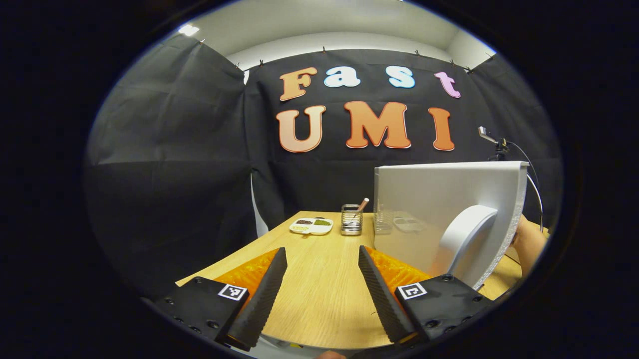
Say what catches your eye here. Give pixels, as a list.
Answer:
- open door (439, 209)

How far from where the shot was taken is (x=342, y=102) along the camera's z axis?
83.0 cm

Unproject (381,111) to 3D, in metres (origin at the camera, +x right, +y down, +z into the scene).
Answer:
(0.356, -0.450, 0.778)

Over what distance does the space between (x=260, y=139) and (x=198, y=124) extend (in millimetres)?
458

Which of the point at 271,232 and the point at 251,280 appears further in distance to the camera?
the point at 271,232

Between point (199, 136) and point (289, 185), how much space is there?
0.624m

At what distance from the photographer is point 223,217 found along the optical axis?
2.428 ft

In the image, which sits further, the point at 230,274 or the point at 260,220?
the point at 260,220

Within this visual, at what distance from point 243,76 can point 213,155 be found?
87.4 cm

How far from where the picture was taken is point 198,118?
577 millimetres

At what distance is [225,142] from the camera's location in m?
0.773

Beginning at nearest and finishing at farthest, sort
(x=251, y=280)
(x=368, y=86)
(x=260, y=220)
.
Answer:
(x=251, y=280) < (x=368, y=86) < (x=260, y=220)

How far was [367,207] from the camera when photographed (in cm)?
85.9

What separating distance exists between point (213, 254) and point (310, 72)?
4.614 feet

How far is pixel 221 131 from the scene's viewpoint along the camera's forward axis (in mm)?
745

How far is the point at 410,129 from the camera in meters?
0.746

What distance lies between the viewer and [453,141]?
65.9 centimetres

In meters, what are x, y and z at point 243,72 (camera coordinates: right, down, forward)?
(-0.629, -1.035, 0.918)
